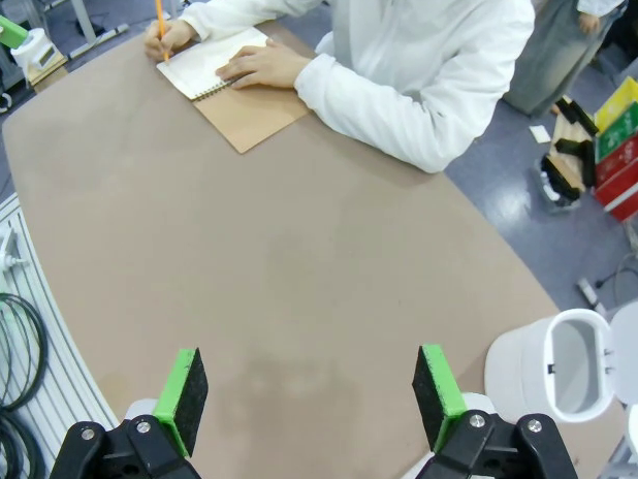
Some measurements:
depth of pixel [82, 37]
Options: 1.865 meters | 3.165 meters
1.865 meters
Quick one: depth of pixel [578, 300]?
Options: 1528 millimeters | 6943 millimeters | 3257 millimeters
1528 millimeters
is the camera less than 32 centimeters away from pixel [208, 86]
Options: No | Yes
No
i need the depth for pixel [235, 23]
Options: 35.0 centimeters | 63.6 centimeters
63.6 centimeters
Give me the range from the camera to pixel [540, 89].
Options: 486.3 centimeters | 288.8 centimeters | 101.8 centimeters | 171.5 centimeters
171.5 centimeters
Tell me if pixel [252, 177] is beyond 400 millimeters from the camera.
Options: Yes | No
Yes
